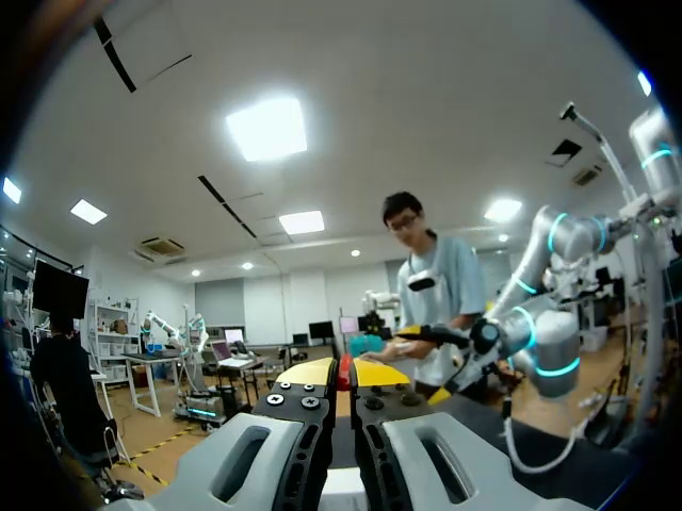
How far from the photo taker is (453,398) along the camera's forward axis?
0.625 metres

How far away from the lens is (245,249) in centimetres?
380.7

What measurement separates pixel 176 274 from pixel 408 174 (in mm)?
5220

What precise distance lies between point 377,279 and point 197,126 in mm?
4403

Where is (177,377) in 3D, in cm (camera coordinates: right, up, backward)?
(-275.2, -186.5, -256.3)

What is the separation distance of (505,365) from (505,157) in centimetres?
286.1

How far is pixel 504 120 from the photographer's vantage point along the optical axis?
59.07 inches

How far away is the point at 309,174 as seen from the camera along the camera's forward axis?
88.15 inches

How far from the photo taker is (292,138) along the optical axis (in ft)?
5.421

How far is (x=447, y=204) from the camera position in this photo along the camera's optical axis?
126.99 inches

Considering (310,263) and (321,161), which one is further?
(310,263)

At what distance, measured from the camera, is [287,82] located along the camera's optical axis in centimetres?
115.6

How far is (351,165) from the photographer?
7.245ft

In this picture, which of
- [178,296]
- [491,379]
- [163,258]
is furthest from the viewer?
[178,296]

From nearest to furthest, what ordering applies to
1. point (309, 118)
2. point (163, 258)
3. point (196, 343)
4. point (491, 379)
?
point (309, 118)
point (491, 379)
point (196, 343)
point (163, 258)

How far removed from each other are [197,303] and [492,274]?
7.426 m

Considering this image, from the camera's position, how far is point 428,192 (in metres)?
2.832

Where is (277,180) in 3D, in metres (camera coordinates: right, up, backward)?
(-0.740, 0.895, -2.248)

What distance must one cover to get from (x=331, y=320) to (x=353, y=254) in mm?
1430

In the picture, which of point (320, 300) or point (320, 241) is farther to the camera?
point (320, 300)

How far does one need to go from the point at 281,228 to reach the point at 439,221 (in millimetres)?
2735

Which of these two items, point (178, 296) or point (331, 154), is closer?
point (331, 154)

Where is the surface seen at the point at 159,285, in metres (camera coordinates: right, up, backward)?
(-4.366, -0.529, -3.931)
